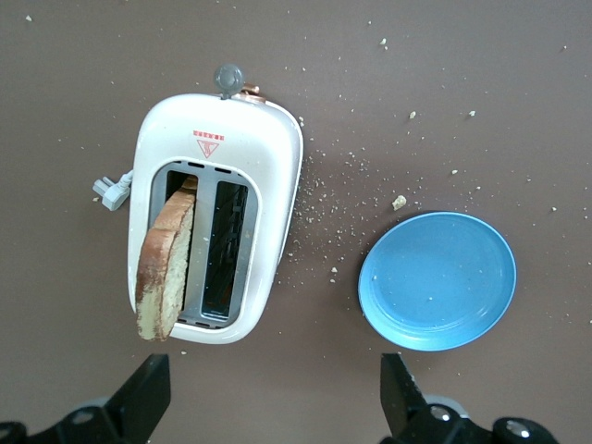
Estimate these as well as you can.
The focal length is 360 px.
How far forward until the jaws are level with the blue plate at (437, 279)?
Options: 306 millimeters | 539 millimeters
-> 306 millimeters
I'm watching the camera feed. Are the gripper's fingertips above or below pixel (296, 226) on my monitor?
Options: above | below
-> below
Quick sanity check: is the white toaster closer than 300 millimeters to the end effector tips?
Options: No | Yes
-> Yes
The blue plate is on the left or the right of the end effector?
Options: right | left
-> right
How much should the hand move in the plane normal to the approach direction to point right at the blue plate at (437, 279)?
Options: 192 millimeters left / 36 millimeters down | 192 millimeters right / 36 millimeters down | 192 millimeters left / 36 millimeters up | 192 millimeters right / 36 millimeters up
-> 192 millimeters right / 36 millimeters down
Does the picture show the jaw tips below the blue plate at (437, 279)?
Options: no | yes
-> yes
